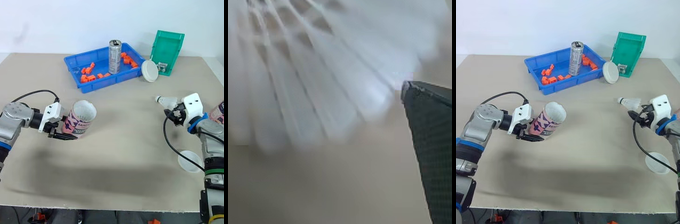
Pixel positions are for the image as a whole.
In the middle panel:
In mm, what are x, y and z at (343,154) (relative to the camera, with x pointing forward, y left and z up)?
(131, 0, -12)

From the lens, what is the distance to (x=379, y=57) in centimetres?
15.0

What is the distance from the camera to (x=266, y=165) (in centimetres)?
12.0

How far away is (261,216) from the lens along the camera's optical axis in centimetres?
10.8

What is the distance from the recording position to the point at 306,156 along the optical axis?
0.415 ft

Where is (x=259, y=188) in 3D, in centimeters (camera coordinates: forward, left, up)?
(11.4, 2.0, -1.9)

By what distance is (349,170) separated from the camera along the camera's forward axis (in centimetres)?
12.8

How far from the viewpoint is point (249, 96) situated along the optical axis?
0.13 meters

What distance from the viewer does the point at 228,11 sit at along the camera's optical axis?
139mm

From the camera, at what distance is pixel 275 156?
0.12m

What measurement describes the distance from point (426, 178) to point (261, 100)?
0.180 feet

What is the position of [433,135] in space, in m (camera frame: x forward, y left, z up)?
(0.095, -0.018, -0.004)

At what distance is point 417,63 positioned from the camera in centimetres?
16.3
